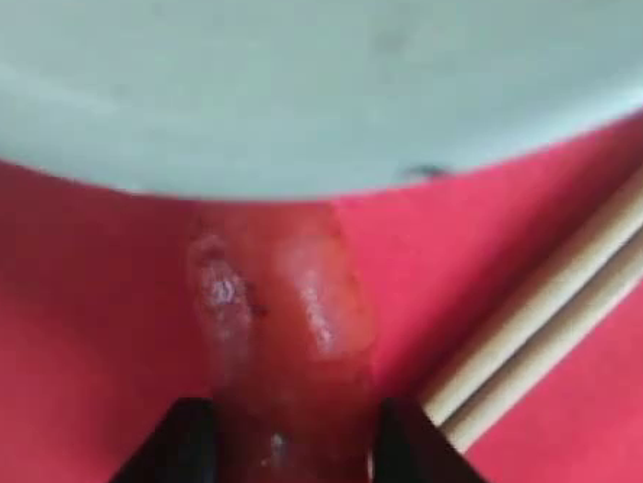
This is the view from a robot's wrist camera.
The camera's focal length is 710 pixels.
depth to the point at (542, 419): 0.138 metres.
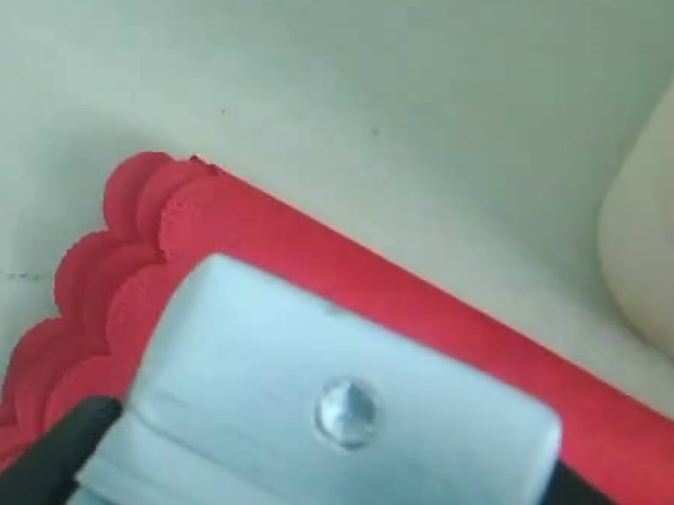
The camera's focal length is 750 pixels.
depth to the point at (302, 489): 0.079 metres.
